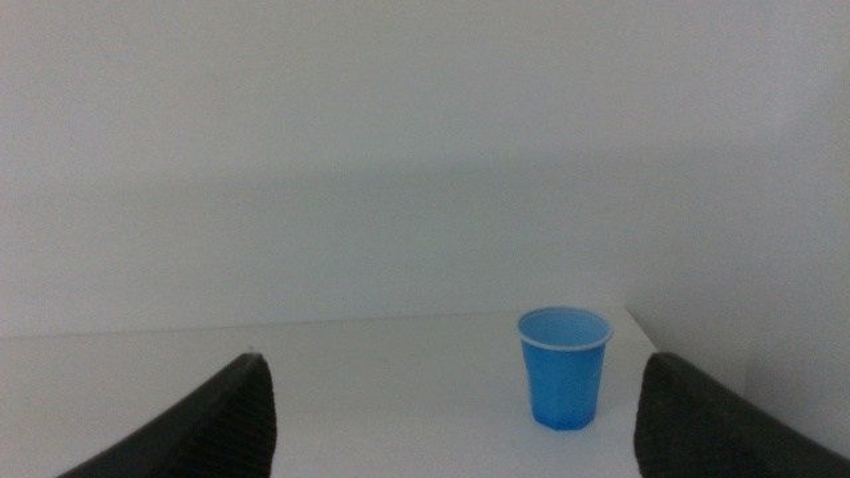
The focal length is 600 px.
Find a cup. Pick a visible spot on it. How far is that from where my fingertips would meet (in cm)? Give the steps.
Where the fingertips would meet: pixel (453, 404), depth ≈ 11.9 cm
Cup: pixel (565, 333), depth ≈ 47.0 cm
Ahead = object depth − fingertip depth = 47.0 − 11.9 = 35.1 cm
Right of the fingertips ≈ 10.9 cm
Down from the fingertips ≈ 4.0 cm
Distance = √(ahead² + right² + down²) = √(35.1² + 10.9² + 4.0²) = 37.0 cm
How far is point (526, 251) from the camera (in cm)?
64.3
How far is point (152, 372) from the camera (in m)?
0.59
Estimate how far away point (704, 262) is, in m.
0.65
